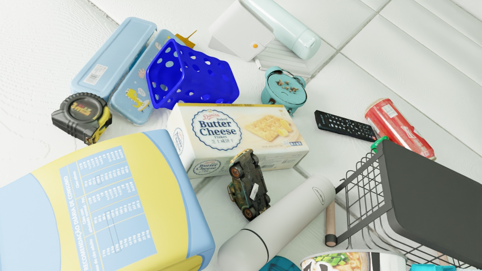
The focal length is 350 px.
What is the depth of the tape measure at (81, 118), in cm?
47.3
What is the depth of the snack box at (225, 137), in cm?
55.1
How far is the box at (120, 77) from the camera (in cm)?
56.7
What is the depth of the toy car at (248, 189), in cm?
49.2
